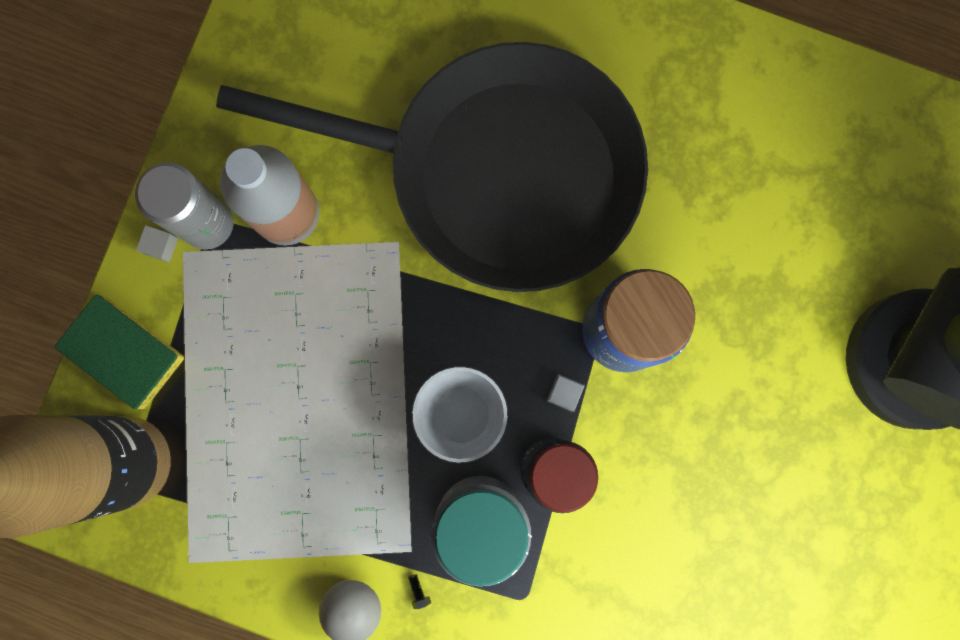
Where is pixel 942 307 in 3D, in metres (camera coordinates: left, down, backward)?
(-0.387, -0.010, -0.830)

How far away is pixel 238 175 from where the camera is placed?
31.26 inches

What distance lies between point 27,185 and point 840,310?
1.294 metres

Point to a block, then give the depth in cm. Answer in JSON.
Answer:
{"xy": [565, 393], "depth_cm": 92.7}

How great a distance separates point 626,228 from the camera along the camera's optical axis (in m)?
0.927

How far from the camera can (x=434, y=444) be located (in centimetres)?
89.3

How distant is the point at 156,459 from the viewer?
2.965 feet

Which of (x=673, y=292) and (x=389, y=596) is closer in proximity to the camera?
(x=673, y=292)

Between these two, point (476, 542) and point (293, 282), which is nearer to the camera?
point (476, 542)

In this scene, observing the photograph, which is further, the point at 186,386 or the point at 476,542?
the point at 186,386

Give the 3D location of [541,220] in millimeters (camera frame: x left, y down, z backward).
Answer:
(-60, -97, -967)

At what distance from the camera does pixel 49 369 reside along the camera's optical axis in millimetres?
1596

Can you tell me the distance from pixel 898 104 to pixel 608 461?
1.500ft

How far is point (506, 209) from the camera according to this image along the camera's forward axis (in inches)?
38.10

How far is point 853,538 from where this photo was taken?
0.942 m

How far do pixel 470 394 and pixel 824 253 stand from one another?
372 mm

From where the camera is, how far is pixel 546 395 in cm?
95.4

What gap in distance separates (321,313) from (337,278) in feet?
0.122
